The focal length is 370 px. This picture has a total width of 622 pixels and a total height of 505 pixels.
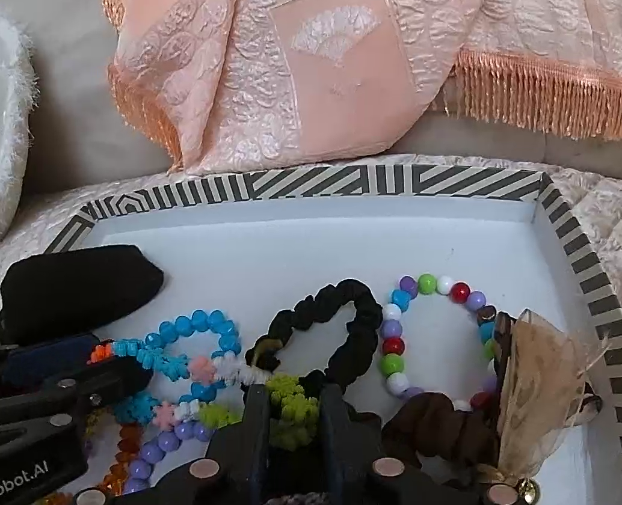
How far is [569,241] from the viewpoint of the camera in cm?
13.7

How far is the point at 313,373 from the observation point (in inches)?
4.86

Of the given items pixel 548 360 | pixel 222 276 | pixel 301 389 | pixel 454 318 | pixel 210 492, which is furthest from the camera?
pixel 222 276

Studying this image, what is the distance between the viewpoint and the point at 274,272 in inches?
7.22

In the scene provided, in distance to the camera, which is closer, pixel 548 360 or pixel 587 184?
pixel 548 360

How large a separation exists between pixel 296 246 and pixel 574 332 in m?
0.141

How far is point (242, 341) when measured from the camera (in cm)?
15.3

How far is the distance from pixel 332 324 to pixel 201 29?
24.0 cm

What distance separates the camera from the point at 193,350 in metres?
0.154

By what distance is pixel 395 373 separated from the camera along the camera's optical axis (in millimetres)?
127

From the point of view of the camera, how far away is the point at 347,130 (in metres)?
0.249

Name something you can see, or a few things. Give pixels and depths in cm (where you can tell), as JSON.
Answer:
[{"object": "brown scrunchie", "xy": [441, 418], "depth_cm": 9.8}, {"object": "black scrunchie", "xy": [345, 309], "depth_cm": 15.5}, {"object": "tray", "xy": [345, 180], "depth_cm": 19.4}, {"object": "beige bow", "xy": [538, 382], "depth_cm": 8.8}, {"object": "mixed-colour bead bracelet", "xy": [429, 285]}]

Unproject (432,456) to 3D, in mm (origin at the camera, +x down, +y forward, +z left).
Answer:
(60, 96, -38)

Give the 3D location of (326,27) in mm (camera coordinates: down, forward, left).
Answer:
(-153, 219, -13)

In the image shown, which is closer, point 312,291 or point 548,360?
point 548,360

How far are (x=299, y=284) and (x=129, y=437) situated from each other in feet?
0.335

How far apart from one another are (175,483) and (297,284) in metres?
0.118

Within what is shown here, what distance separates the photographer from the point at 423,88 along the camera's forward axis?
0.706 feet
